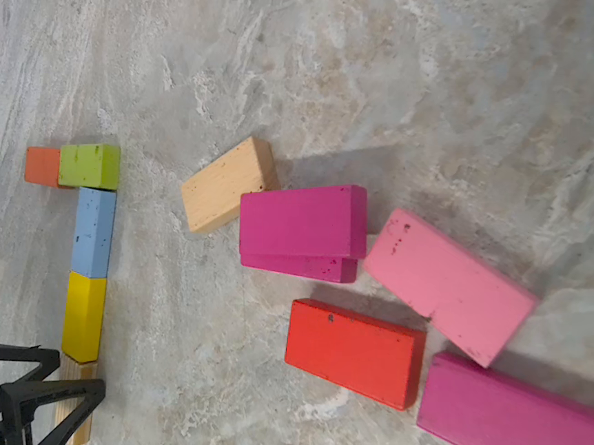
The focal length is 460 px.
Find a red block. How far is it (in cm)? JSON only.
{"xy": [347, 347], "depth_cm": 20.6}
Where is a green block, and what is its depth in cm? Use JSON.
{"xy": [89, 163], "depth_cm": 34.4}
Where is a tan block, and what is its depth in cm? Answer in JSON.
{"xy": [241, 175], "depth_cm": 25.0}
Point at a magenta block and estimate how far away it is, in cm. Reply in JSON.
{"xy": [540, 436], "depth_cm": 15.9}
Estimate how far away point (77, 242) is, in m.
0.35
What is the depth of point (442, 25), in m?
0.20
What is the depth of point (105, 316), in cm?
35.1
